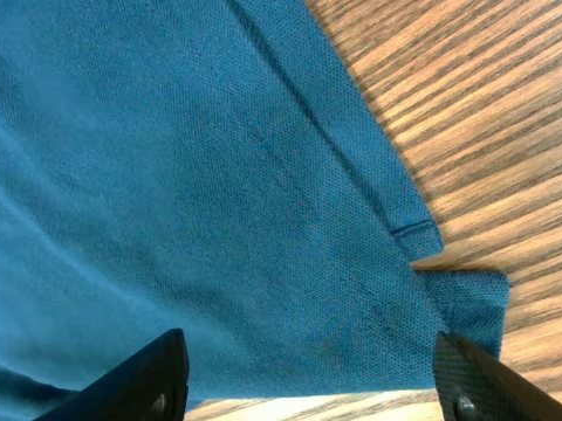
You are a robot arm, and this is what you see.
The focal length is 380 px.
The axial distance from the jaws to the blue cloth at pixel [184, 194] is 0.062 meters.
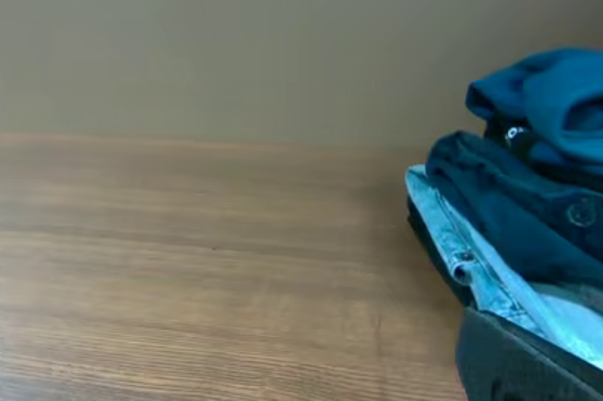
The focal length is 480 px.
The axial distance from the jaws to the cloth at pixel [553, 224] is 0.181 meters.
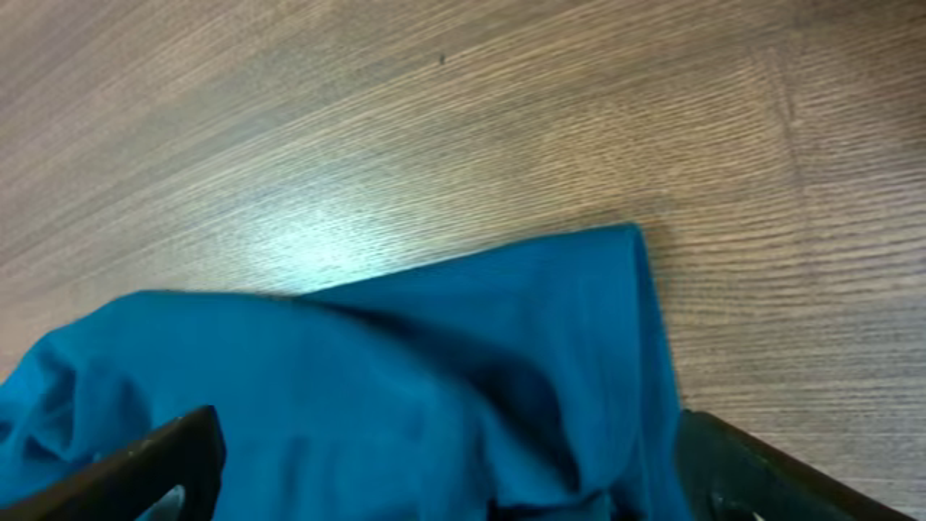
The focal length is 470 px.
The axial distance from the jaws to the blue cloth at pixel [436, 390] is 0.107 meters.
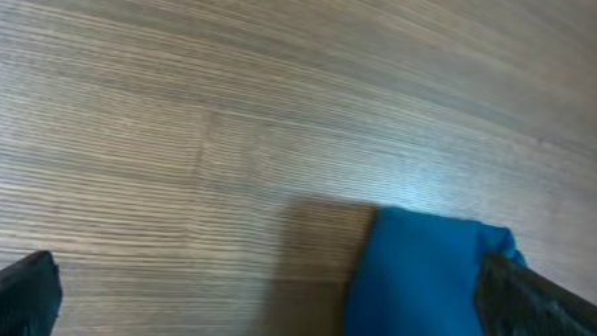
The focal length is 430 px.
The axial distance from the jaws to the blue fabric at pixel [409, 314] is 0.131 meters.
